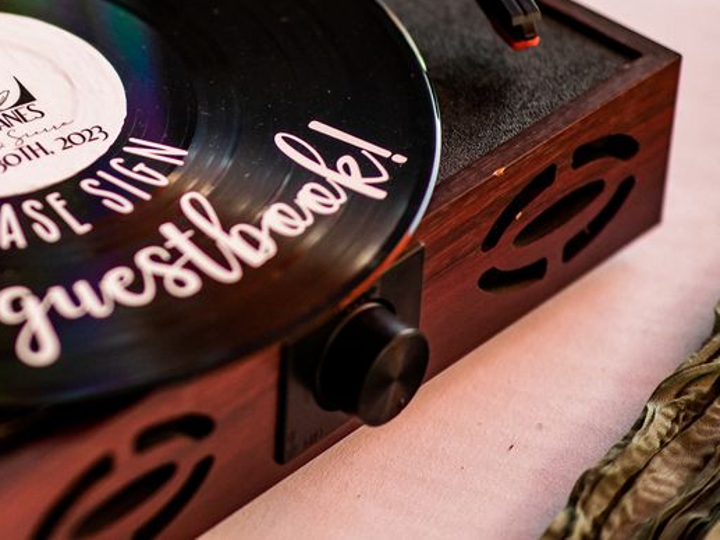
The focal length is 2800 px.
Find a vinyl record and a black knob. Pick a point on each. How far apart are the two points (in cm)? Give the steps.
Vinyl record: at (0, 199), depth ≈ 85.8 cm
Black knob: at (371, 365), depth ≈ 82.5 cm
Difference across the image ≈ 11.9 cm
Depth difference = 85.8 - 82.5 = 3.3 cm
Total distance = sqrt(difference across the image^2 + depth difference^2) = sqrt(11.9^2 + 3.3^2) = 12.3 cm
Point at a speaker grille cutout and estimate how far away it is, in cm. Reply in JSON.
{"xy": [556, 216], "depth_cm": 92.7}
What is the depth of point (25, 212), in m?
0.851
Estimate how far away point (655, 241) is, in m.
0.983
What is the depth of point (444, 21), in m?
0.962
